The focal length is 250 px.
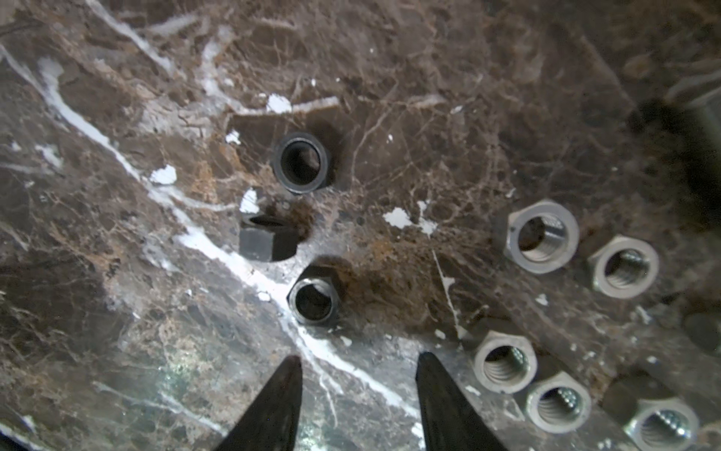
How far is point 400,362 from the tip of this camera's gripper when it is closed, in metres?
0.029

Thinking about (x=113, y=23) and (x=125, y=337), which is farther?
(x=125, y=337)

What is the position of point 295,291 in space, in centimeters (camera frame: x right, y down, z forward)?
(-2.5, 2.5, 10.1)

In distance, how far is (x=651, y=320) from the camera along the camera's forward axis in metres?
0.103

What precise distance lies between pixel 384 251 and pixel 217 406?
114mm

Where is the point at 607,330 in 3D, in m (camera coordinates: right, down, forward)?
(0.103, 0.041, 0.105)

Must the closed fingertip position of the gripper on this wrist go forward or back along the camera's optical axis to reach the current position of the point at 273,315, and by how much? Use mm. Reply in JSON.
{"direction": "forward", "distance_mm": 22}

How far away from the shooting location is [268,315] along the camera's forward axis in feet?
0.384

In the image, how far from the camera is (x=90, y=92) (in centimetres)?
10.6

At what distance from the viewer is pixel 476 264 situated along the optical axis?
0.343 ft

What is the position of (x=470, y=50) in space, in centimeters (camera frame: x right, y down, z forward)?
(4.1, -5.9, 9.2)

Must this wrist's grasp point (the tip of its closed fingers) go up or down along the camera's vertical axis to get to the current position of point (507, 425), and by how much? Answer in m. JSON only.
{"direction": "down", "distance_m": 0.036}

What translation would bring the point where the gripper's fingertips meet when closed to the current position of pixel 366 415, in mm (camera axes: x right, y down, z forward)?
(3, 35, 27)

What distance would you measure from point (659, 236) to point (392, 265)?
103 millimetres

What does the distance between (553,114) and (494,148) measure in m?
0.023

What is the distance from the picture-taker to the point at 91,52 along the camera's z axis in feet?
0.338

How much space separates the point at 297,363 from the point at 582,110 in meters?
0.134

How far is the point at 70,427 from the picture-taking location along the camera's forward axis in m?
0.139

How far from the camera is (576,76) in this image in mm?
90

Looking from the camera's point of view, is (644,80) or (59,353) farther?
(59,353)

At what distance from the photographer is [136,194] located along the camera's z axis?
0.112 m

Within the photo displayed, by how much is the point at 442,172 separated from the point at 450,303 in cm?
5.2

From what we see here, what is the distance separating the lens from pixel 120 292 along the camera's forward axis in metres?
0.122

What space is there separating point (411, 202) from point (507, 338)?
2.37 inches

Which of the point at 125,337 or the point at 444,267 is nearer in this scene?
the point at 444,267
